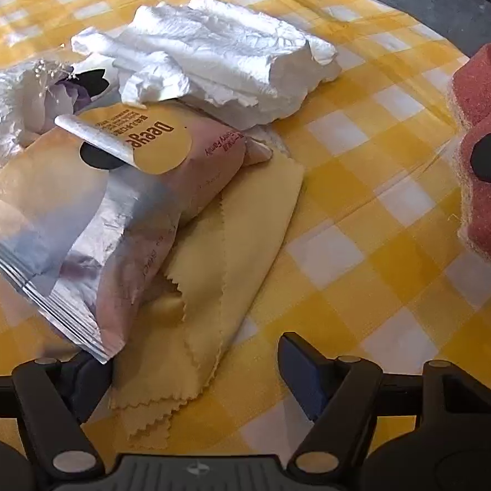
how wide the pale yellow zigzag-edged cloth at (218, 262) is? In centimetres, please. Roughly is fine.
4 cm
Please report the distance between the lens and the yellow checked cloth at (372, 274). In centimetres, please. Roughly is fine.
17 cm
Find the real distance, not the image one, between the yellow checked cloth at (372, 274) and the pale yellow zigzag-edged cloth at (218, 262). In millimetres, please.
71 mm
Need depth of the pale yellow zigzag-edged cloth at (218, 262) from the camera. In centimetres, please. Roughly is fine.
17 cm
